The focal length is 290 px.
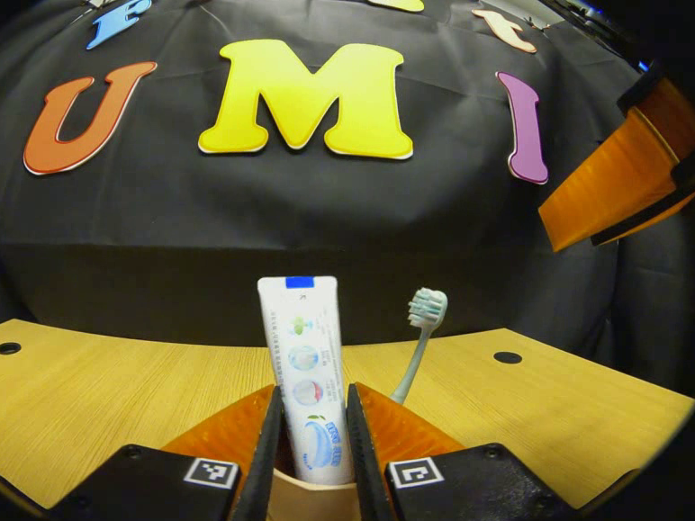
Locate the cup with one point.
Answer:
[310, 505]

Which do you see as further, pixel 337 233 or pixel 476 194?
pixel 476 194

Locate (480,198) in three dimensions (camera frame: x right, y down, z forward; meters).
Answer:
(0.235, -0.124, 0.454)

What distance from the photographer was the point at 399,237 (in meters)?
0.418

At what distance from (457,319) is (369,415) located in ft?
1.297

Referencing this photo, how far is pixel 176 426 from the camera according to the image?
19.1 cm

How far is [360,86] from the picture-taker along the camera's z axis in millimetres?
402

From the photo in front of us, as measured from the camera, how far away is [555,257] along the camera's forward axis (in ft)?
1.775

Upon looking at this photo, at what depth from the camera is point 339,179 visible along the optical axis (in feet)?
1.304

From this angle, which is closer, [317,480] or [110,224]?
[317,480]

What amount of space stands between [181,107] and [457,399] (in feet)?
2.019

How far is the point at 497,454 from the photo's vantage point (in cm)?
5.9

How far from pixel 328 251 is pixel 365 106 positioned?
0.278m

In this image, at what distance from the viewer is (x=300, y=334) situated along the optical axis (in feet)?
0.394

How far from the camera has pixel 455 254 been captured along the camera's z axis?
1.467ft

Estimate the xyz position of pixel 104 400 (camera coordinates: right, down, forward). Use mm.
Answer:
(-262, 174, 189)

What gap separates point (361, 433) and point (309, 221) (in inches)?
12.91

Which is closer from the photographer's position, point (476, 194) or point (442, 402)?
point (442, 402)
